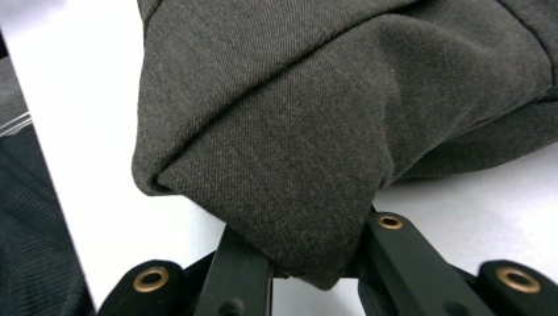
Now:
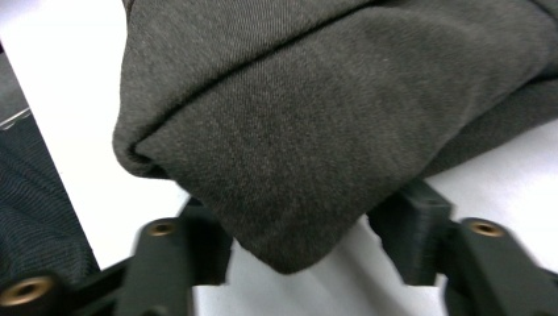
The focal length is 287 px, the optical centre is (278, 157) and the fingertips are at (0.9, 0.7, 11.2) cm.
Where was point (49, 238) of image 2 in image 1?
[48, 250]
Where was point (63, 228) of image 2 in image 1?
[62, 239]
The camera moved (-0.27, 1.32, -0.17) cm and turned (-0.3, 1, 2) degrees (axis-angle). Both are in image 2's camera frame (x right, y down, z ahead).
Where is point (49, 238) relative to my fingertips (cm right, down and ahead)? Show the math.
Same point in image 1: (48, 250)
Lens distortion: small
Corrected for the turn = (48, 250) rotated by (0.3, -1, -2) degrees = (44, 258)
Shift in y = 258 - 238 = 20 px
Pixels from centre = 258 - 157 = 101 px
Depth = (focal length * move down - pixels from centre * move ahead) / shift = (287 * 1.32 - 101 * (-0.17)) / 20 = (378.84 - (-17.17)) / 20 = 396.01 / 20 = 19.8 cm
Right of the camera ~ -16.0 cm
Down from the camera ~ 5.7 cm
Offset = (right, down, depth) - fingertips = (-16.0, 5.7, 19.8) - (0.9, 0.7, 11.2) = (-16.9, 5.0, 8.6) cm
Between the fingers? no
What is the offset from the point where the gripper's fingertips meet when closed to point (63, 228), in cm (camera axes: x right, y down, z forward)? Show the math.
Same point in image 1: (62, 239)
Lens distortion: small
Corrected for the turn = (62, 239) rotated by (0.3, -1, -2) degrees = (57, 246)
Shift in y = 246 - 228 = 18 px
Pixels from centre = 246 - 157 = 89 px
Depth = (focal length * move down - pixels from centre * move ahead) / shift = (287 * 1.32 - 89 * (-0.17)) / 18 = (378.84 - (-15.13)) / 18 = 393.97 / 18 = 21.9 cm
Right of the camera ~ -16.6 cm
Down from the camera ~ 5.5 cm
Offset = (right, down, depth) - fingertips = (-16.6, 5.5, 21.9) - (0.9, 0.7, 11.2) = (-17.5, 4.8, 10.7) cm
Between the fingers? no
